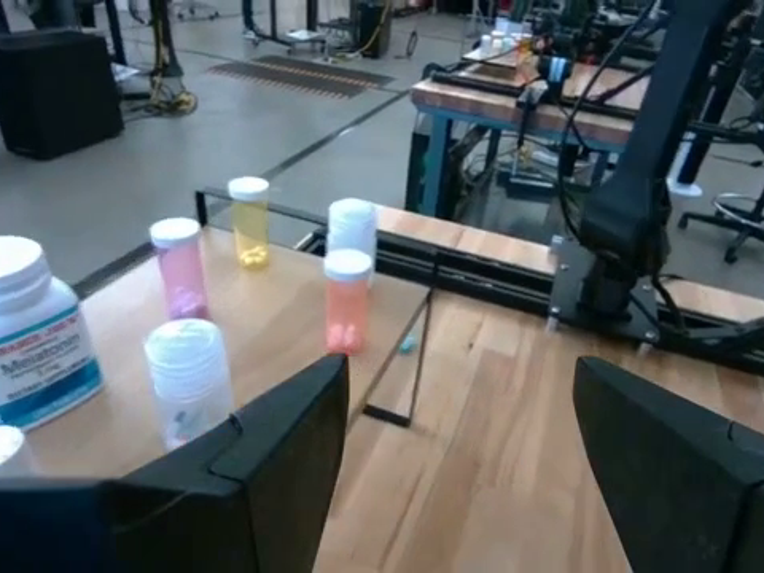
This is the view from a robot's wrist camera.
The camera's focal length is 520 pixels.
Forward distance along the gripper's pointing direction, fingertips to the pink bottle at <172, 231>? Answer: approx. 19.4cm
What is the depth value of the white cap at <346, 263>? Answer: approx. 28.5cm
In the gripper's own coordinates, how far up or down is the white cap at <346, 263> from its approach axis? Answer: down 2.8cm
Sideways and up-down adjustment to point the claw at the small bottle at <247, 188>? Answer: left 13.4cm, up 0.1cm
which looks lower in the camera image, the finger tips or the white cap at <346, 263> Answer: the finger tips
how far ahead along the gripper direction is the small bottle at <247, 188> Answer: approx. 26.1cm
